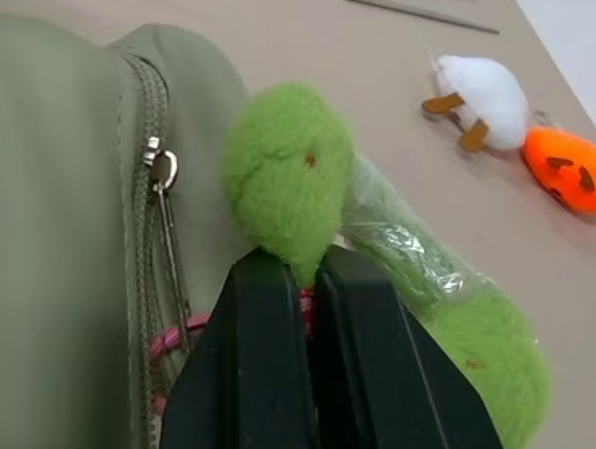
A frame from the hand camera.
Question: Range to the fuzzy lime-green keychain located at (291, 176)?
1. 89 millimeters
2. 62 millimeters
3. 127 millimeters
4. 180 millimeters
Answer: 1

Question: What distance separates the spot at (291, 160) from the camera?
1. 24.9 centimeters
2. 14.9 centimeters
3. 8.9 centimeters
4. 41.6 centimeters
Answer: 3

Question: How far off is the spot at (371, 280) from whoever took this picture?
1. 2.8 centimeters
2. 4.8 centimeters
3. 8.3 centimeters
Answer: 3

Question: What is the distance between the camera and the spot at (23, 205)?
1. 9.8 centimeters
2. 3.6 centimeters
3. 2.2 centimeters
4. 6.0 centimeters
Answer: 1

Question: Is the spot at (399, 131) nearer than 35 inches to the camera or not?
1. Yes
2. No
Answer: 1

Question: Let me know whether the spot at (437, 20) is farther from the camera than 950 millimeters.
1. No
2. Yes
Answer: 1

